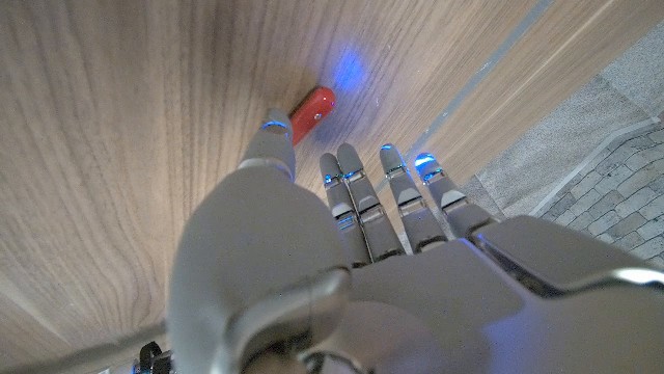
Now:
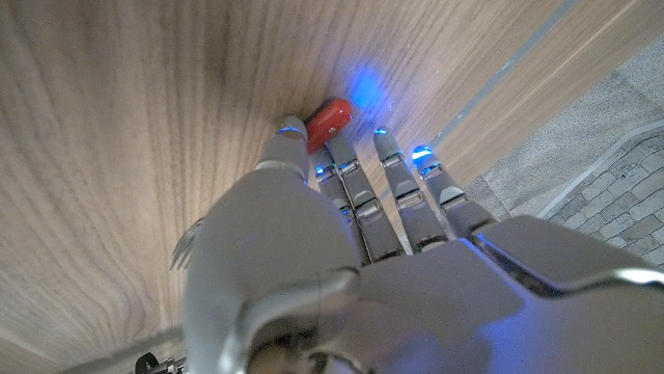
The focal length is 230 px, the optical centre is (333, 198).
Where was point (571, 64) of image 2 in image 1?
[550, 67]
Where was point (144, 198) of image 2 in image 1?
[157, 179]
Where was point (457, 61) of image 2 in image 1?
[436, 62]
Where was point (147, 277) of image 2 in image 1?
[156, 259]
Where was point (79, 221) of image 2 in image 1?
[101, 197]
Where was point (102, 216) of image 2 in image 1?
[120, 193]
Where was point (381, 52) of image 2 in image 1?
[365, 52]
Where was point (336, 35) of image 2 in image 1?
[324, 37]
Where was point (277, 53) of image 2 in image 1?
[273, 51]
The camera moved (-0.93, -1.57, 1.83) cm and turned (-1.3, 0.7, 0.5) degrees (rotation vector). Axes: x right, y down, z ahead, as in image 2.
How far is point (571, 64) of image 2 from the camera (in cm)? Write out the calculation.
Match in image 1: (550, 67)
Lens distortion: small, but non-square pixels can throw off triangulation
Estimated depth ≈ 25.1 cm
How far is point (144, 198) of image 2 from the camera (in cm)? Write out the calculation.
Match in image 1: (157, 179)
Lens distortion: small
Without the rotation = (157, 179) rotated by (1.3, -0.7, -0.5) degrees = (152, 175)
Shift in y = 175 − 198 = -23 px
Pixels from centre = 175 − 198 = -23 px
Depth = (focal length × move down − pixels from centre × move ahead) ÷ shift = (230 × (-1.57) − (-23) × 1.83) ÷ (-23) = (-361.1 − (-42.09)) ÷ (-23) = -319.01 ÷ (-23) = 13.9 cm
